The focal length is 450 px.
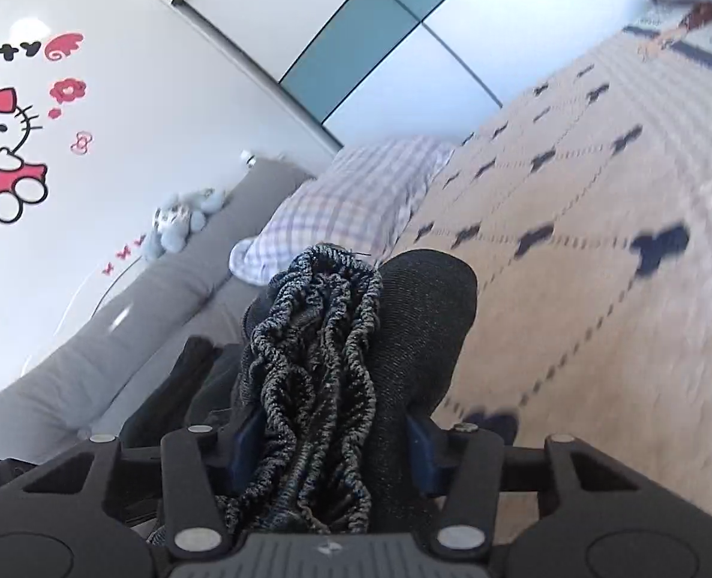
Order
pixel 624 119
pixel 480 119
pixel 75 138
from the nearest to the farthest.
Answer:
pixel 624 119 → pixel 75 138 → pixel 480 119

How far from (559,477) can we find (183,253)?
1219 millimetres

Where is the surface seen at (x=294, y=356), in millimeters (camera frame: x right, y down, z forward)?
(-17, 19, 122)

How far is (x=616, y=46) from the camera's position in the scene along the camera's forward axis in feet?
2.77

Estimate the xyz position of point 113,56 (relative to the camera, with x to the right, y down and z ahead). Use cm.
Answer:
(-102.2, -101.5, 152.4)

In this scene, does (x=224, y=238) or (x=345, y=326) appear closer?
(x=345, y=326)

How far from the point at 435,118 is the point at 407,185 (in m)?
0.82

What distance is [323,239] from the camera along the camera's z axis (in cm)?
106.5

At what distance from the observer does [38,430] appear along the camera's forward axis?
0.71 m

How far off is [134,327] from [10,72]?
1238 millimetres

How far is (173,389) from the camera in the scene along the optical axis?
60.4 cm

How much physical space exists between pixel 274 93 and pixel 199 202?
1.05 meters

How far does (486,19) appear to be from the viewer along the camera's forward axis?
1489 millimetres

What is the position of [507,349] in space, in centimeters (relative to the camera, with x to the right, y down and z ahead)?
(13.7, 5.4, 38.4)

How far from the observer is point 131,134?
1442 millimetres

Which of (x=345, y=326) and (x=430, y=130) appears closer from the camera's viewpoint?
(x=345, y=326)

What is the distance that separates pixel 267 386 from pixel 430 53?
1.90 meters

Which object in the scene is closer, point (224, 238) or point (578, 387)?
point (578, 387)

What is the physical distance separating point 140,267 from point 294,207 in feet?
1.66

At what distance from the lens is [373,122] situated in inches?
78.87

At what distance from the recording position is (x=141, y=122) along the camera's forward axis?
58.76 inches

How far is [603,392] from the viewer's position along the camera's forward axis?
0.26m

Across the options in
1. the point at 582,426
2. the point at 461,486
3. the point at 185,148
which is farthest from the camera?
the point at 185,148
